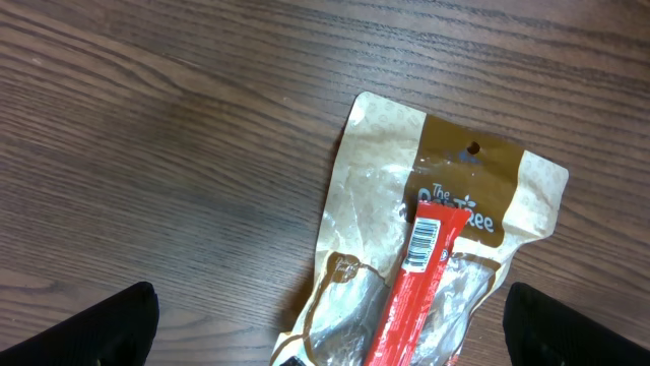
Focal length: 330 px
**Question:** Camera stays still; the brown-and-white snack pouch at (457, 193) moves. Right or left to be horizontally centred?
[1] right
[2] left
**Answer:** [2]

**Question:** To line up with the red stick at (421, 265), should the gripper head left or head right?
[1] right
[2] left
**Answer:** [1]

**Question:** Moving the red stick at (421, 265) toward the brown-and-white snack pouch at (457, 193): up or down, as seen in the picture?
[1] down
[2] up
**Answer:** [2]

